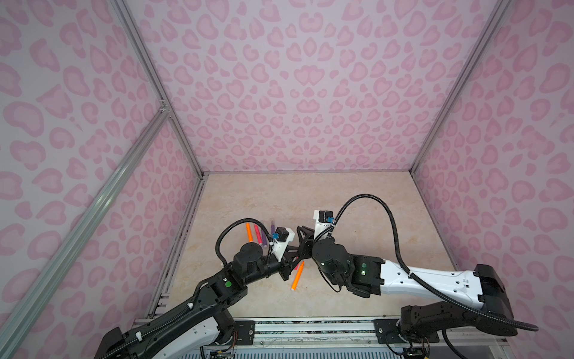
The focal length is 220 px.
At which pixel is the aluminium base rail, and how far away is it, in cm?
(346, 330), 75.9 cm
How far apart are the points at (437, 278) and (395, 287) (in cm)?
8.5
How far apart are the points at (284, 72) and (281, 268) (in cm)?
72.8
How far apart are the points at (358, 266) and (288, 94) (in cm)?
74.3
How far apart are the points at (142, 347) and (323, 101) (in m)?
0.97
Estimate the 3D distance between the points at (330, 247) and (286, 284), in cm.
43.4
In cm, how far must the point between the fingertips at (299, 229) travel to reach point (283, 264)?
12.7
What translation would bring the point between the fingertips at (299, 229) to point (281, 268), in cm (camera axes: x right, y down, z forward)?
-5.2, 9.9, -6.6
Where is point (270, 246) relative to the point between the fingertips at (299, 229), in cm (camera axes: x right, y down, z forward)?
-8.0, 2.9, -10.4
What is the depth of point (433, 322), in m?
0.56
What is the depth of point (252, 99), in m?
0.96
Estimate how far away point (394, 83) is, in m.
0.91
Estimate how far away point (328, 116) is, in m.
1.02
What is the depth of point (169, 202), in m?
1.00
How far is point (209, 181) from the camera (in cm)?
120.6
